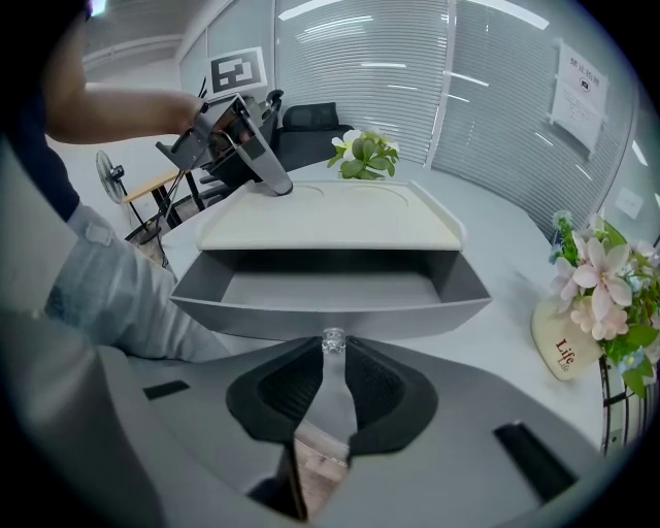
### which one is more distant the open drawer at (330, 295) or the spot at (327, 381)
The open drawer at (330, 295).

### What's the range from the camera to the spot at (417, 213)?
153 mm.

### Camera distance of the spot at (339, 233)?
124 mm.

